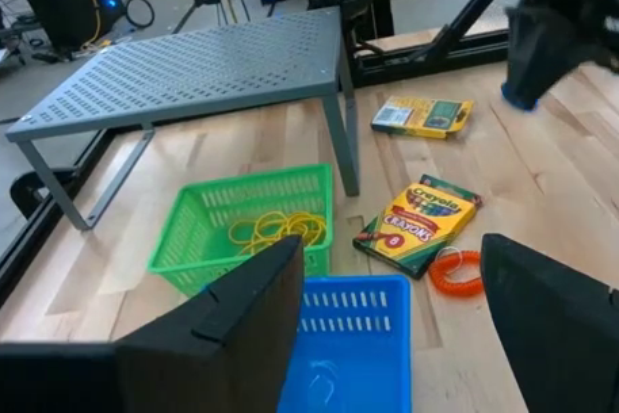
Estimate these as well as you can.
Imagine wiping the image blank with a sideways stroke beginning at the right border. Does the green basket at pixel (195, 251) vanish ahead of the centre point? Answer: no
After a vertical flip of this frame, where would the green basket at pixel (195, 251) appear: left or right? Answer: left
